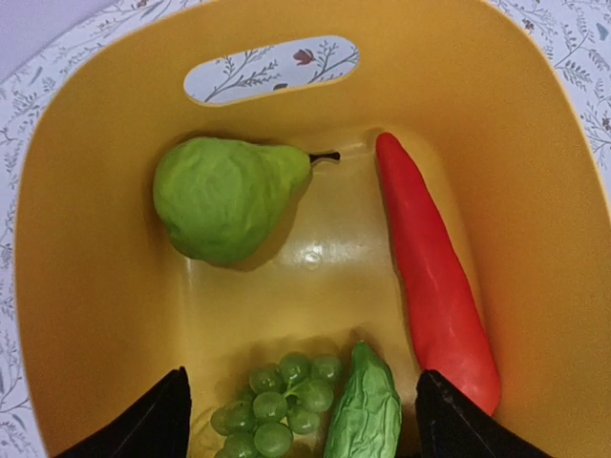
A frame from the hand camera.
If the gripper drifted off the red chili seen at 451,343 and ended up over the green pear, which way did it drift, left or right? left
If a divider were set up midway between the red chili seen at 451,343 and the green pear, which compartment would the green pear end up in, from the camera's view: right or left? left
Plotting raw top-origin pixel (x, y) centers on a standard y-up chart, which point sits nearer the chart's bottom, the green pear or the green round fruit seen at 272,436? the green pear
